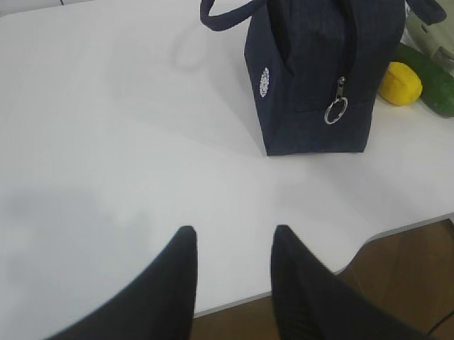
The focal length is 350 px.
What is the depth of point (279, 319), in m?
0.105
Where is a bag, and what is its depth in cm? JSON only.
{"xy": [319, 54], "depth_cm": 30.8}
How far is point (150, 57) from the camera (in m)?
0.548
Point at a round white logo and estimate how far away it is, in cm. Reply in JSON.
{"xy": [265, 76], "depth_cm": 41.0}
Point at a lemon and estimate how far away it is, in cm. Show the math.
Location: (401, 86)
Endpoints: (392, 103), (410, 68)
Span in the image = sqrt((410 - 392)^2 + (103 - 68)^2) = 39 px
Physical span ≈ 5.0 cm
Distance from the camera = focal length * physical span / span in the image = 350 * 5.0 / 39 = 44.9 cm
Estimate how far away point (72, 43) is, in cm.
57.1
